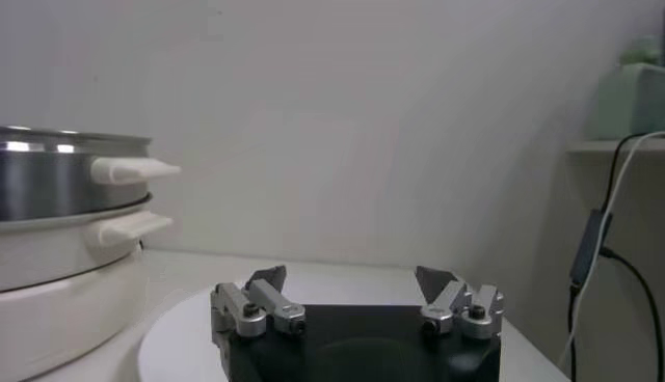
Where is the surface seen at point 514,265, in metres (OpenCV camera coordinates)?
(0.376, 0.153, 0.712)

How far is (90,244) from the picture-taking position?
31.6cm

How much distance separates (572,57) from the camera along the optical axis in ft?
2.144

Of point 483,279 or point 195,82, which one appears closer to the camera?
point 195,82

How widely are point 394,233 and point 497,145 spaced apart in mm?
268

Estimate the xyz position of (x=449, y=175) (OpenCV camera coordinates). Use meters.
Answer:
(0.226, -0.033, 0.679)

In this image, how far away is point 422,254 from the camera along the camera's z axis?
27.58 inches

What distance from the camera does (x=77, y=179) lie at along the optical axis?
298 millimetres

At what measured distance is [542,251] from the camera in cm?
71.1

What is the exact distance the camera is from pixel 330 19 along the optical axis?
0.628m

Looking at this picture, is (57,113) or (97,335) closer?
(97,335)

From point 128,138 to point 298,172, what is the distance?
1.148 ft

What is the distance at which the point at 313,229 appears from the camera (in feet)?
2.242

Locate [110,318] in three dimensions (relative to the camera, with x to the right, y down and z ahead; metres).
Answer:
(-0.236, 0.131, 0.352)

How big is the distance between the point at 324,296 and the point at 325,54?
1.425 ft

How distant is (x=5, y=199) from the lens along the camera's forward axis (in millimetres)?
260

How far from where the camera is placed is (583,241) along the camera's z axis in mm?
550

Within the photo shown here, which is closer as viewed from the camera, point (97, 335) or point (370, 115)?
point (97, 335)

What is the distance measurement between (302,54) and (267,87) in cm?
9.1

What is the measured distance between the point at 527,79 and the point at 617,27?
194 mm

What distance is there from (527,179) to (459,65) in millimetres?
265
